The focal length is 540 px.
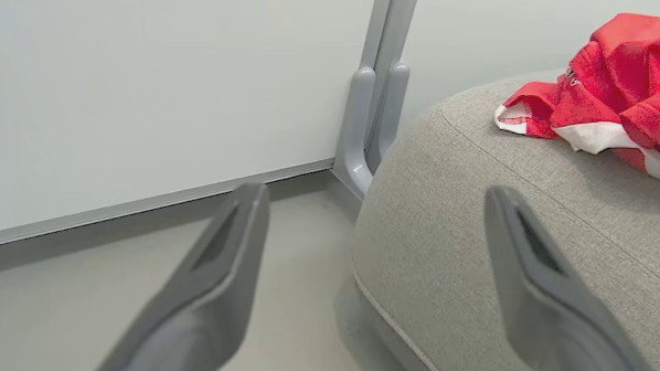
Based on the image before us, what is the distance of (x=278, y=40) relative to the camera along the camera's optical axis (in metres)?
0.669

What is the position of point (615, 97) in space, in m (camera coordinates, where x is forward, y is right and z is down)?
(0.417, 0.233, -0.072)

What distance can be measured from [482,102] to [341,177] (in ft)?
1.184

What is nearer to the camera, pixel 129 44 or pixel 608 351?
pixel 608 351

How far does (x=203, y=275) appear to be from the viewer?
84mm

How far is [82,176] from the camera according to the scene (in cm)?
63.1

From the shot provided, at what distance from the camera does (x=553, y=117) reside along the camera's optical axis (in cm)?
44.8

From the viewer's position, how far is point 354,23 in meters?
0.720

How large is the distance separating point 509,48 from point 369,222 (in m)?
0.556

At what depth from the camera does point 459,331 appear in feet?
1.576

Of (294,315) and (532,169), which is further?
(294,315)

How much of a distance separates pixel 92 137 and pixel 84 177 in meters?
0.053

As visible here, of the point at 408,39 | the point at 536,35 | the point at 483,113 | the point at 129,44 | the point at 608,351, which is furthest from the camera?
the point at 536,35

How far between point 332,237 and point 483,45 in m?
0.422

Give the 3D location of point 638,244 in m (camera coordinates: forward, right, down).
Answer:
(0.380, 0.229, 0.043)

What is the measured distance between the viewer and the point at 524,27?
3.054 ft

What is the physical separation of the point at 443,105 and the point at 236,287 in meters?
0.477

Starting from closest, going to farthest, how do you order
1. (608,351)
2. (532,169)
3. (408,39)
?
(608,351) → (532,169) → (408,39)

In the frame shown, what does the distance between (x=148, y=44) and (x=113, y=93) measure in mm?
66

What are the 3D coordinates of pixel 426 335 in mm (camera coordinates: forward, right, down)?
(518, 96, 144)

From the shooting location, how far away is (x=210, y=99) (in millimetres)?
666

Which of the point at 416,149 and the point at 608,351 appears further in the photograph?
the point at 416,149

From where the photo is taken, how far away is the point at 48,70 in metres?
0.539
